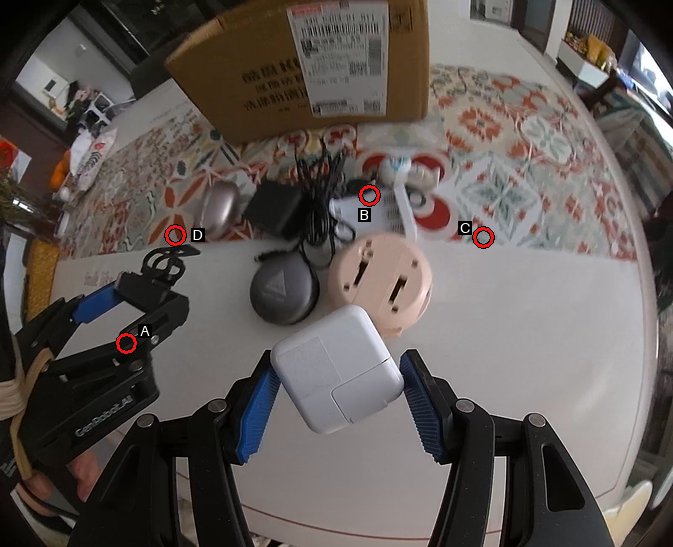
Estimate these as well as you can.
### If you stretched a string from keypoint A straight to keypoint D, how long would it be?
About 20.9 cm

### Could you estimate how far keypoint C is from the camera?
About 18.5 cm

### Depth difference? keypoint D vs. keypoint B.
About 5.4 cm

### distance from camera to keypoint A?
About 9.1 cm

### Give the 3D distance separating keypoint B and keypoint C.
About 10.1 cm

